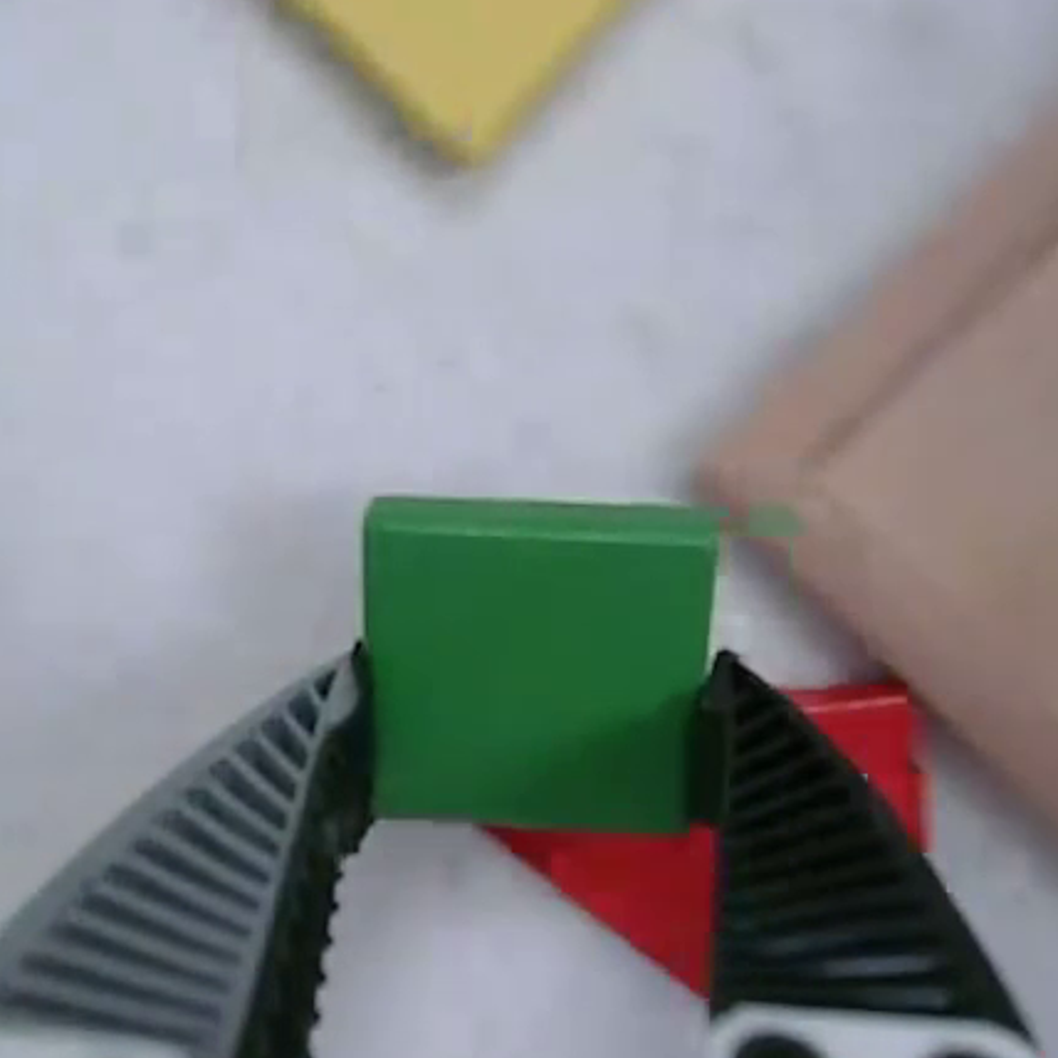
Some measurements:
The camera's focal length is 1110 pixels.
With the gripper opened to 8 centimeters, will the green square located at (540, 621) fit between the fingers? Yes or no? yes
